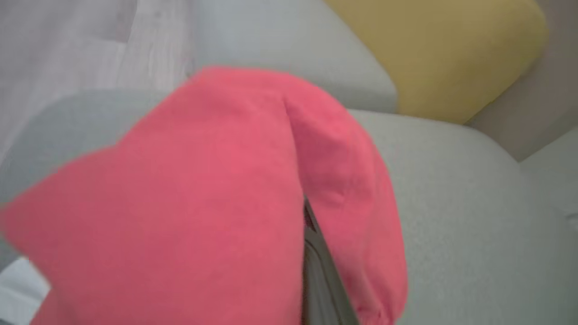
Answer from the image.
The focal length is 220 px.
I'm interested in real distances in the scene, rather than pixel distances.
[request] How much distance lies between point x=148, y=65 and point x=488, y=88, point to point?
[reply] Approx. 1192 mm
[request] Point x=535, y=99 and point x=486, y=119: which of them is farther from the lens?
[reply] Point x=486, y=119
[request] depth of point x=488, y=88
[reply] Approx. 641 mm
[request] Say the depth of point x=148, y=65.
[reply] Approx. 907 mm
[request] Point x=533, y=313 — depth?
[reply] Approx. 333 mm
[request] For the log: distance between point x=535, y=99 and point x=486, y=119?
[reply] Approx. 129 mm
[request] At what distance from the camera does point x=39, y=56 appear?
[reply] Approx. 808 mm
